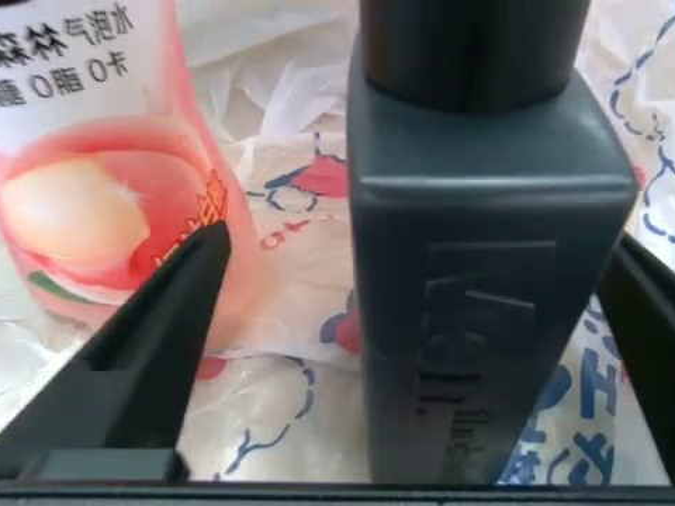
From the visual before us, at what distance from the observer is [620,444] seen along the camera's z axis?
0.367ft

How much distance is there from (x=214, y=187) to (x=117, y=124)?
3.1 cm

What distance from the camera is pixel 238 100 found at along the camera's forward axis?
0.238 metres

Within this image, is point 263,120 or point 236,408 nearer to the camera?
point 236,408

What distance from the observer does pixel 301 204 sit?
0.631 feet

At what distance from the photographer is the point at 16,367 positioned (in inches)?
5.39

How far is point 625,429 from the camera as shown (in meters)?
0.114

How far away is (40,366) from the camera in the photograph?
13.8 centimetres

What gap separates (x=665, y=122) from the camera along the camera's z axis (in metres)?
0.134

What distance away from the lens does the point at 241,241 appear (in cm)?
13.1

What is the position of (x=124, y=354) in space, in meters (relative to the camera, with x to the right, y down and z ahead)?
(-0.036, 0.018, 0.082)

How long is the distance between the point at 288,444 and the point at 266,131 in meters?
0.150

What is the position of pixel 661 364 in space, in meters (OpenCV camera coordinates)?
(0.062, 0.021, 0.083)

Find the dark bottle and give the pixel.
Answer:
(488, 253)

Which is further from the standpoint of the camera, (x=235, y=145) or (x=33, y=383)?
(x=235, y=145)

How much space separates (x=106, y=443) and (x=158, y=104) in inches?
2.46

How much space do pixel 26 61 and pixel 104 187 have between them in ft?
0.085

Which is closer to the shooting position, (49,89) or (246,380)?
(49,89)
